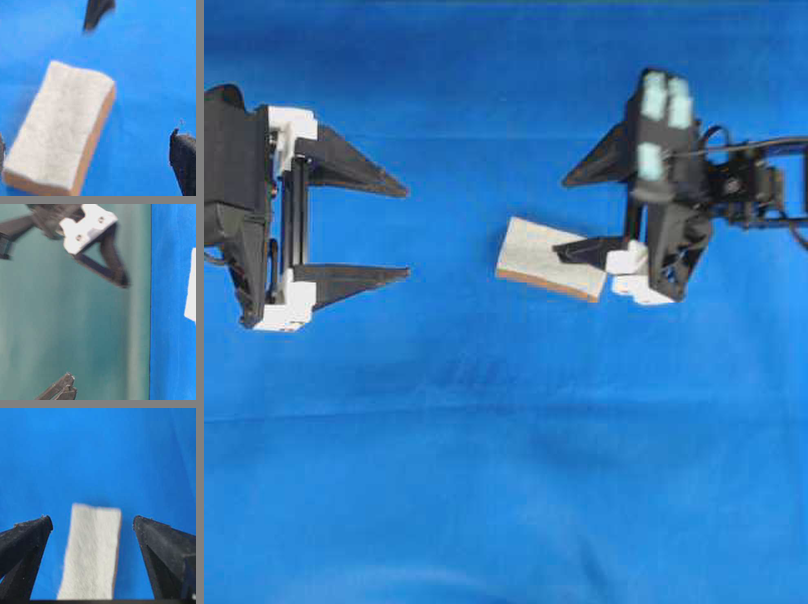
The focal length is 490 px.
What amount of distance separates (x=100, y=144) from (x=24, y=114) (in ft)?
0.227

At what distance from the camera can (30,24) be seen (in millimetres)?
461

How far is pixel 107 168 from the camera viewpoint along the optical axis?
376 mm

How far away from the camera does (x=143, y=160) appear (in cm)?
37.9

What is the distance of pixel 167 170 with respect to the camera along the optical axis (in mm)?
375

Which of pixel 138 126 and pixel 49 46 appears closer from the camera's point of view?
pixel 138 126

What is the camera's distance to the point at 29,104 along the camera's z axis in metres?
0.410

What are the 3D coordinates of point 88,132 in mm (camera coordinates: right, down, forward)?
(-7, 26, 361)

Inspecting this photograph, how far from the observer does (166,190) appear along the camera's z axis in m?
0.365

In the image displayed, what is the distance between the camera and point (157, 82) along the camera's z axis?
1.380 ft

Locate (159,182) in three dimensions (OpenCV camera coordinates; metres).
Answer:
(0.046, 0.064, 0.369)

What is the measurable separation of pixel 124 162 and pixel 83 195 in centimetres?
4.2

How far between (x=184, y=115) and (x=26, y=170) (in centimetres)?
13.9

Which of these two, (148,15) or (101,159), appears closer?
(101,159)

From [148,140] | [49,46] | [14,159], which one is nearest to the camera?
[14,159]

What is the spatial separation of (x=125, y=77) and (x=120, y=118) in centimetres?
4.2

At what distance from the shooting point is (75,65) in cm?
43.2

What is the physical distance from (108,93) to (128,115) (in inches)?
1.20

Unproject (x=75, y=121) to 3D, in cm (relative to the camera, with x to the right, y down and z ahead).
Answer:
(-1.7, 1.7, 36.7)

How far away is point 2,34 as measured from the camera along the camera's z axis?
0.454m

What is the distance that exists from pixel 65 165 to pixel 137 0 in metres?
0.203

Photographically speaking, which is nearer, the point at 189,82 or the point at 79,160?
the point at 79,160

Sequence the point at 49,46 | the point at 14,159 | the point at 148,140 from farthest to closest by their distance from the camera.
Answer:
the point at 49,46 > the point at 148,140 > the point at 14,159
